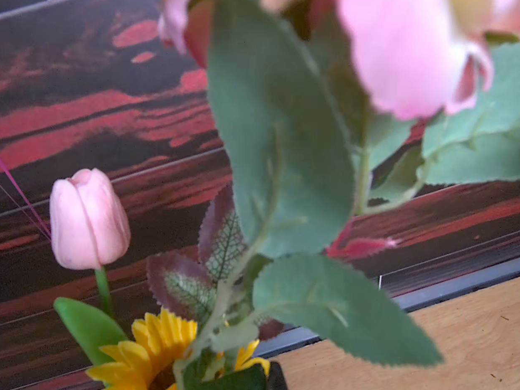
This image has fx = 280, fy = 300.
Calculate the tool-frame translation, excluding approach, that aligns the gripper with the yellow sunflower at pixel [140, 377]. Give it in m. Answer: 0.055 meters left; 0.032 meters down.
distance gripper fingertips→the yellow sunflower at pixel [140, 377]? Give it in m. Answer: 0.067 meters.
